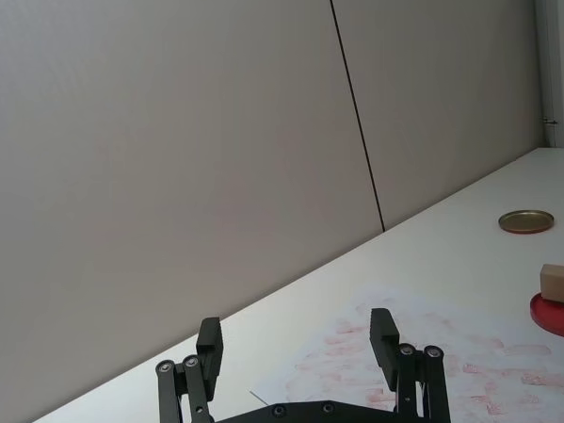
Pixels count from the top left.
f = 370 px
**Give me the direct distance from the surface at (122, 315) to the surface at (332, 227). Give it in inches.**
Around 12.0 in.

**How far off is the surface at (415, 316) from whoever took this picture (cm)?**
Its depth is about 39.7 cm.

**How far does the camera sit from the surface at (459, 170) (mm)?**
674 mm from the camera.

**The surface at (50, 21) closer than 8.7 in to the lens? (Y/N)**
N

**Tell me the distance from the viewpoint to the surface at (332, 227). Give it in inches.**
Depth: 21.9 in.

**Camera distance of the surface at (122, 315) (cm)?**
The depth is 42.9 cm.

